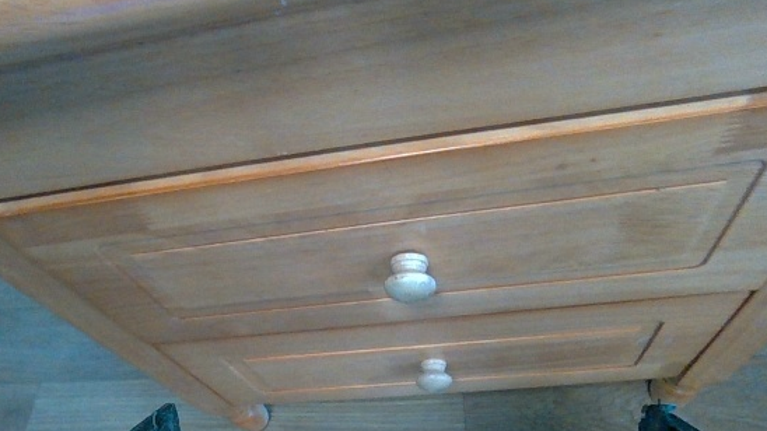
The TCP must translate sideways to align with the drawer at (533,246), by 8 cm right.
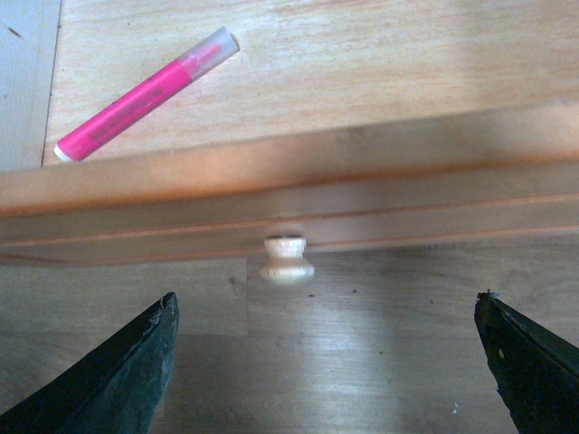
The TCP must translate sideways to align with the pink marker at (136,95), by 10 cm left.
